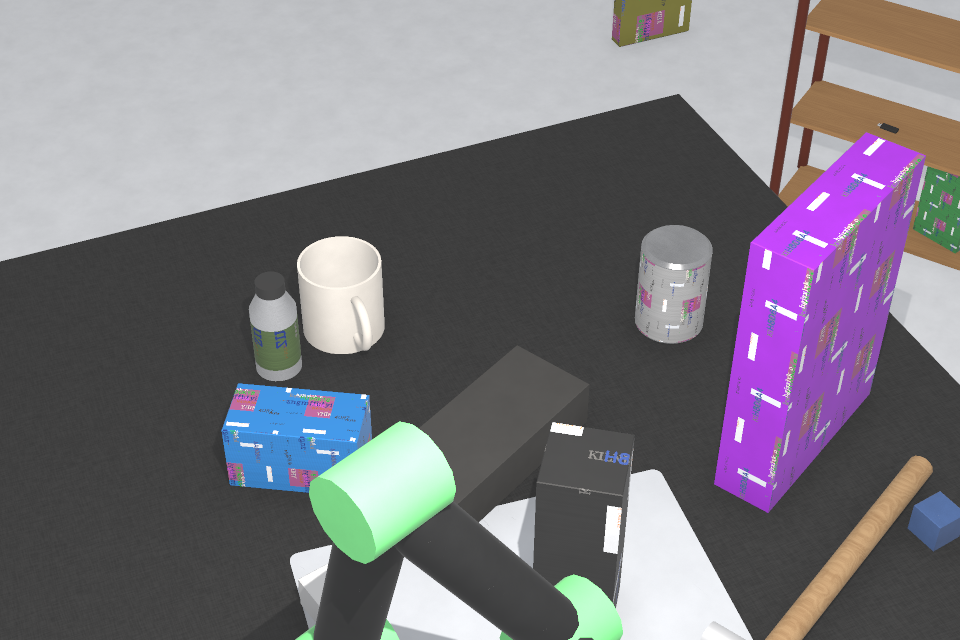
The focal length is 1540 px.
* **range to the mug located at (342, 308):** 1.59 m
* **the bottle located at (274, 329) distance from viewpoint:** 1.56 m
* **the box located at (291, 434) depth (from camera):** 1.44 m
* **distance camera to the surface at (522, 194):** 1.85 m
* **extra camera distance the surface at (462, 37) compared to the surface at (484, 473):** 2.00 m
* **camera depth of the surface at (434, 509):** 0.97 m
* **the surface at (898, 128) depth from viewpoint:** 2.79 m
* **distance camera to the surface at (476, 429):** 1.48 m
